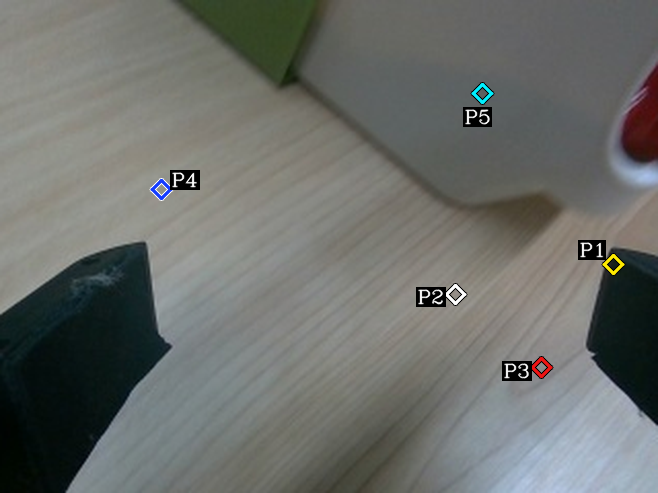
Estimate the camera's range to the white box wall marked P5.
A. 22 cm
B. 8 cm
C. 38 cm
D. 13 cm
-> D
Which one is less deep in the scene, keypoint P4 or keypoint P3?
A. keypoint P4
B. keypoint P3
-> B
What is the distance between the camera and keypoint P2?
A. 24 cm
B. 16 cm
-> B
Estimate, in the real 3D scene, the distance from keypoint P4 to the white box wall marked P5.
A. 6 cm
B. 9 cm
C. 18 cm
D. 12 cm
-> D
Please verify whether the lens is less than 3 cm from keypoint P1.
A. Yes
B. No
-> B
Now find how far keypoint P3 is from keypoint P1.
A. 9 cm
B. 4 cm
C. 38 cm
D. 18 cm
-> A
